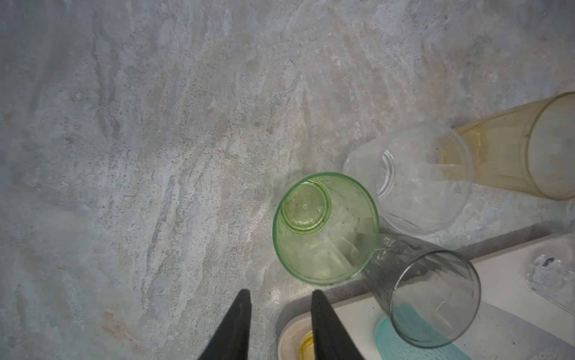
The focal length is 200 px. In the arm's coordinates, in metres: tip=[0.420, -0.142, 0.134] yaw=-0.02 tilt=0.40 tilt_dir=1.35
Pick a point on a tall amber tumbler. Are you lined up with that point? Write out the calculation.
Tall amber tumbler: pixel (520, 143)
Going straight down, the gripper lands at: (278, 260)
Gap right in the picture: about 0.177 m
Gap up in the picture: about 0.074 m
Picture right, in the arm's axes = (cos(yaw), sin(yaw)) = (cos(-0.02), sin(-0.02)) = (1.000, -0.020)
Picture up, in the arm's axes = (-sin(yaw), cos(yaw)) = (0.020, 1.000)
Move = gap right * picture right + gap up * picture up = 0.177 * (1.000, -0.020) + 0.074 * (0.020, 1.000) = (0.178, 0.070) m
Goal = tip + move = (0.420, -0.142) + (0.178, 0.070) = (0.598, -0.072) m
Distance to move = sqrt(0.178^2 + 0.070^2) = 0.191 m
Lined up (within 0.02 m)? 0.191 >= 0.02, so no
